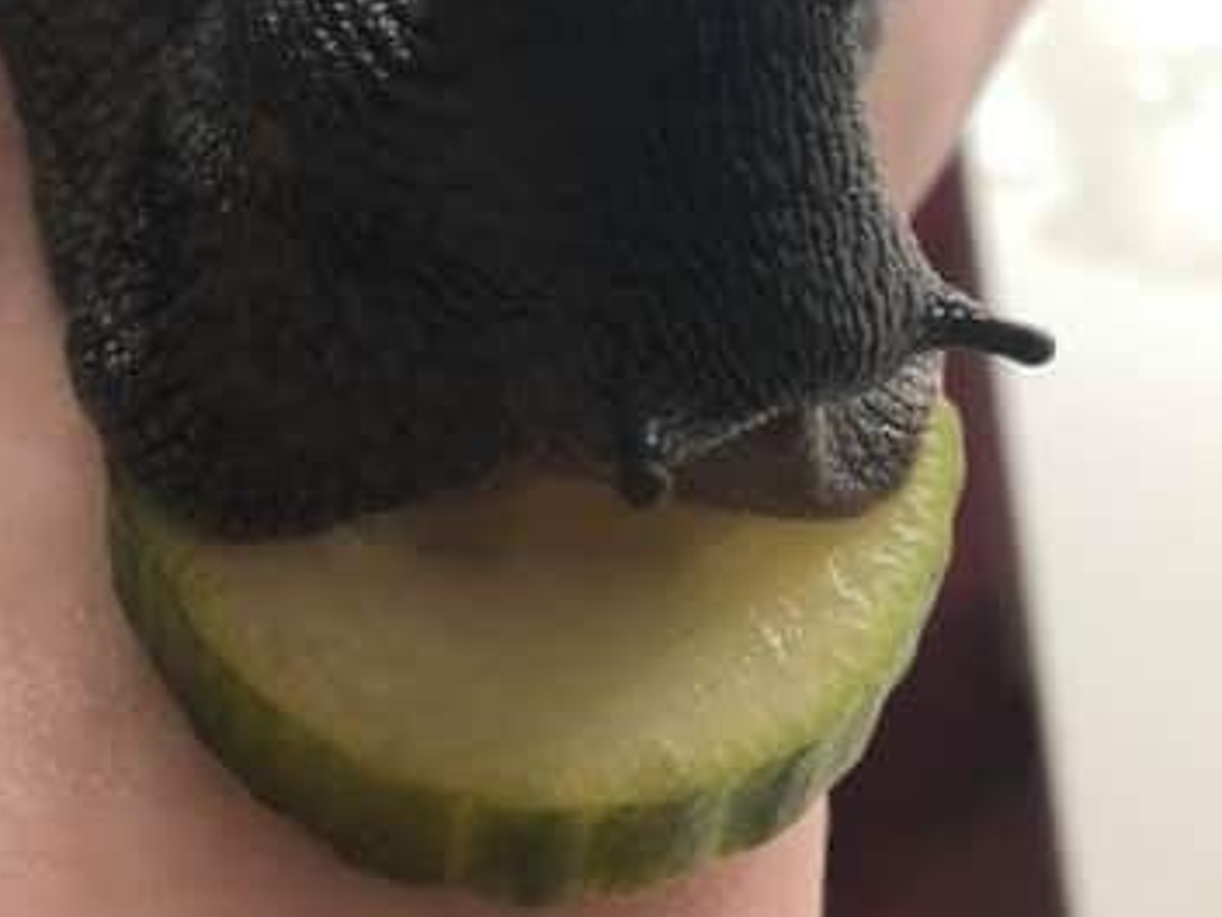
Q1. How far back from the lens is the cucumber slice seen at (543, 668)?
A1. Approximately 20.8 centimetres.

